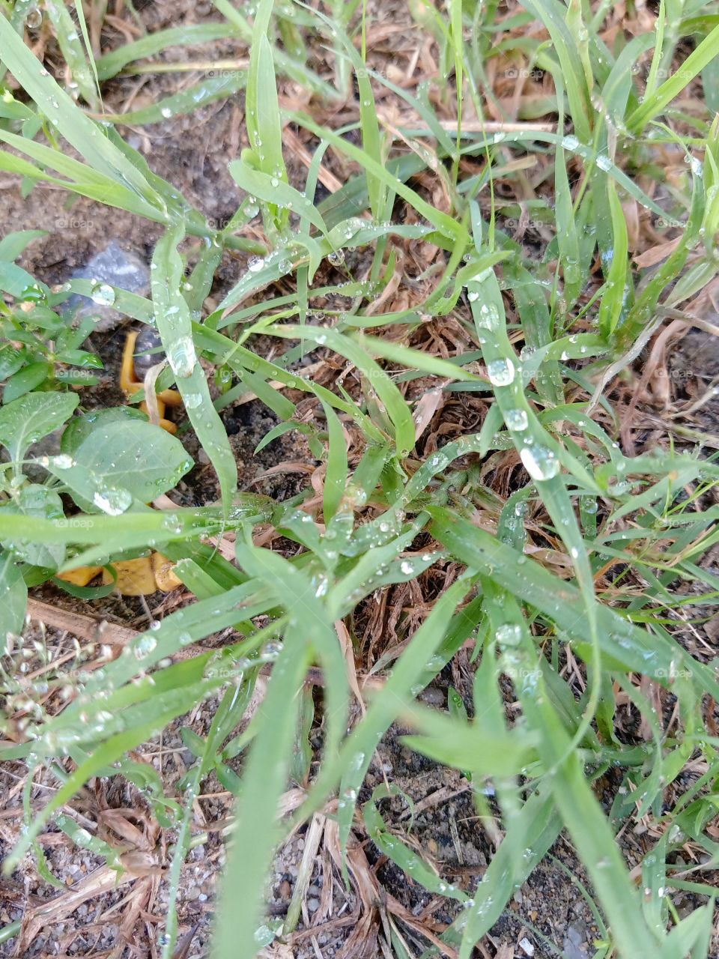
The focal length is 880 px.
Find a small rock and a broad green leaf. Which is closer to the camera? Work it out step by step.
Small rock: at (111, 276), depth: about 26.3 cm
Broad green leaf: at (122, 465), depth: about 21.0 cm
Comparison: 21.0 < 26.3
Closer: broad green leaf
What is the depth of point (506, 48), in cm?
26.0
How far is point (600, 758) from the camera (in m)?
0.221
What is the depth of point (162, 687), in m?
0.175
